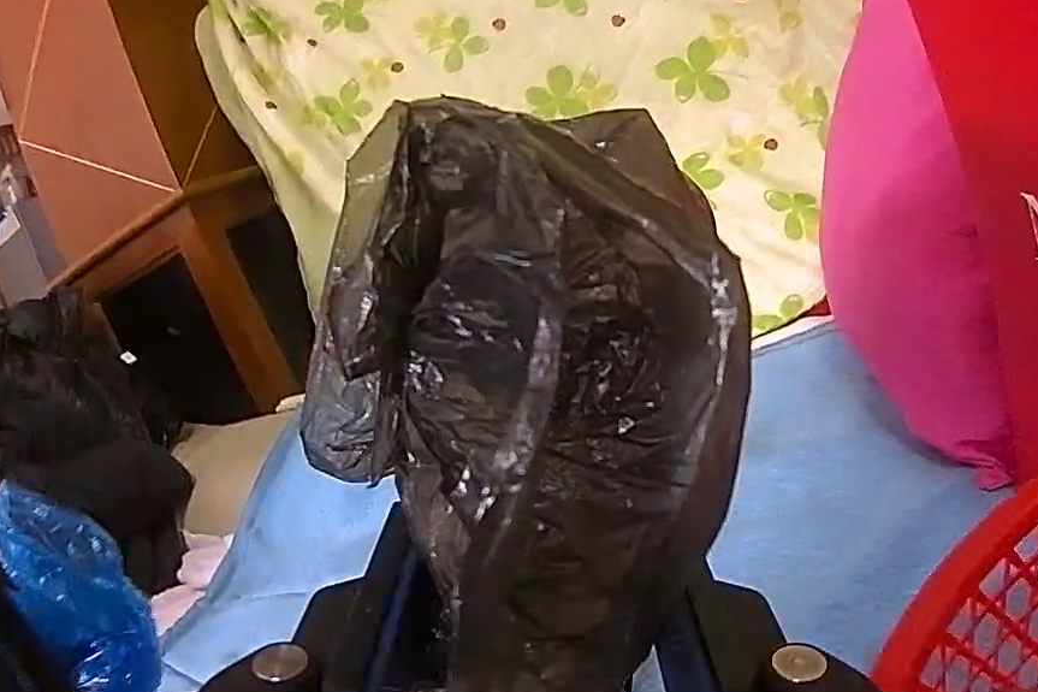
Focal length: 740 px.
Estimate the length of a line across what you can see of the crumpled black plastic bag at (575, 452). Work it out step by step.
True size ~ 5.6 cm
Edges: (303, 408), (733, 479)
Size in the image = sqrt((733 - 303)**2 + (479 - 408)**2) = 436 px
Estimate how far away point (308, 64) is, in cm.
111.5
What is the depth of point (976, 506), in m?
0.36
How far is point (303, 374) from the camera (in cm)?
119.5
